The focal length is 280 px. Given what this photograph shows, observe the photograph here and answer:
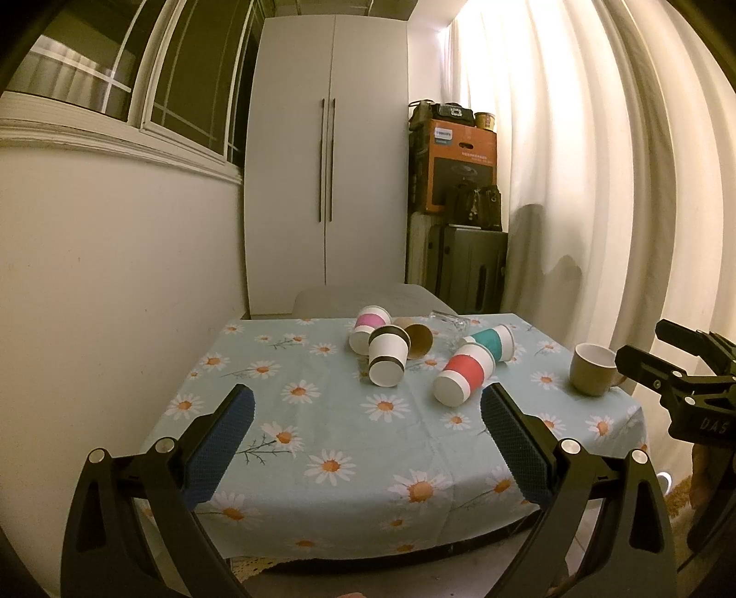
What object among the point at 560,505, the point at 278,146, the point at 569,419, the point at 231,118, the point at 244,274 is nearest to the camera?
the point at 560,505

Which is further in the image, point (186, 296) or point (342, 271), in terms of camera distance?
point (342, 271)

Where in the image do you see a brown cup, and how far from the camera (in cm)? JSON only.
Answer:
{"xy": [416, 340], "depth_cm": 52.0}

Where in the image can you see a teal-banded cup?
(492, 342)

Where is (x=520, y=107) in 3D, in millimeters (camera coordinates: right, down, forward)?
(748, -990, 995)

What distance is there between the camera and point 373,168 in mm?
1573

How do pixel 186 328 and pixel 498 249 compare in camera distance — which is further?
pixel 498 249

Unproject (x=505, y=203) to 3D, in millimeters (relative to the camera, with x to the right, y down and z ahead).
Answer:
(734, -564, 1330)

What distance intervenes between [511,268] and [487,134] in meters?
0.790

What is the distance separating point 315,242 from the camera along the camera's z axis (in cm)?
166.9

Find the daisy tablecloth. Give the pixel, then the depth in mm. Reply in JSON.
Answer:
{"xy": [322, 428], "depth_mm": 339}

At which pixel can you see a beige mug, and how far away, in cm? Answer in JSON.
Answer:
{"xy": [594, 375], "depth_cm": 35.2}

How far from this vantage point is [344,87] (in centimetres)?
137.0

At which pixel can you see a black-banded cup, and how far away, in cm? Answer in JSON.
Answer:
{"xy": [388, 355], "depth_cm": 43.0}

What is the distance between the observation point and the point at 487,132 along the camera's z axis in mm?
1278

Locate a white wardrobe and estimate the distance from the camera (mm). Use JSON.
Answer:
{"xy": [327, 184], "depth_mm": 1564}

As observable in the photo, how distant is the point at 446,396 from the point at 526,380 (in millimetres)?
180

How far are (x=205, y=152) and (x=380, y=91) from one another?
3.721 ft

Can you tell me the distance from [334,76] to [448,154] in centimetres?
89.5

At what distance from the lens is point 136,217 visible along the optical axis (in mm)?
571

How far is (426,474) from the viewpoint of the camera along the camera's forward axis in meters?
0.269

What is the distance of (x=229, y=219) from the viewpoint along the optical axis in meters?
1.401

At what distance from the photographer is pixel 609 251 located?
733mm
